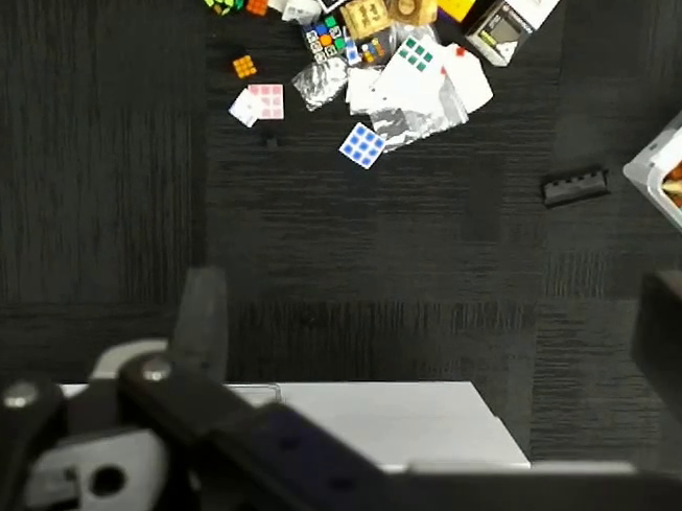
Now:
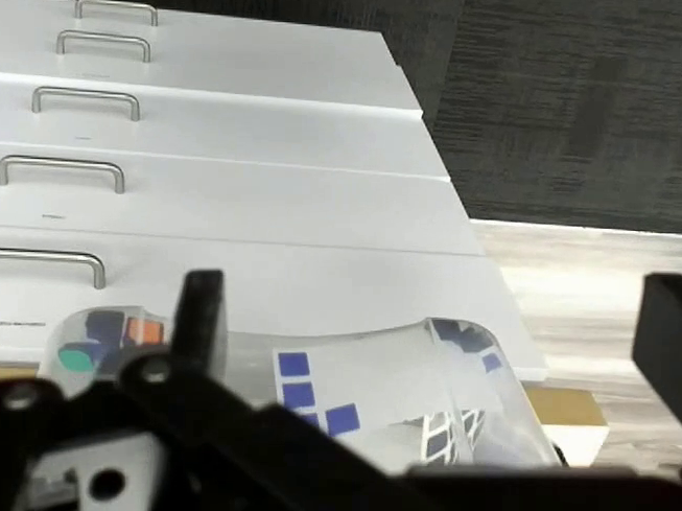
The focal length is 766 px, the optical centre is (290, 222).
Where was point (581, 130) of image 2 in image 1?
[669, 443]
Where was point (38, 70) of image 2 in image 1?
hidden
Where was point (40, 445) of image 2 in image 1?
on the gripper
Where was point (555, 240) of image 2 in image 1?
out of view
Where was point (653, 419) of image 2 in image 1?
out of view
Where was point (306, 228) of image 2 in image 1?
out of view
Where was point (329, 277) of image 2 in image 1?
out of view
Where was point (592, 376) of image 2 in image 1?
out of view
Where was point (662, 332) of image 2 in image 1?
on the gripper
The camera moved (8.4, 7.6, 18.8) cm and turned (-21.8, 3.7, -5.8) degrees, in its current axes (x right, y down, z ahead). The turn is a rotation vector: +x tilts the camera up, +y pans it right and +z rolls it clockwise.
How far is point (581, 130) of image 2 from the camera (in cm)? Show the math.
Same point in image 1: (669, 443)
Lens distortion: small
Corrected for the turn = (669, 443) rotated by (21.8, -3.7, 5.8) degrees = (587, 176)
Parallax in y = 176 - 130 = 46 px
Pixels from centre = 176 - 222 = -46 px
Depth = (focal length · move down - pixels from centre · move ahead) / parallax = (766 · 7.6 - (-46) · 18.8) / 46 = (5821.6 - (-864.8)) / 46 = 6686.4 / 46 = 145.4 cm
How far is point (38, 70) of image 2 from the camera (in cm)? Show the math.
Same point in image 1: hidden, so can't triangulate
Depth by eye ≈ 89.4 cm
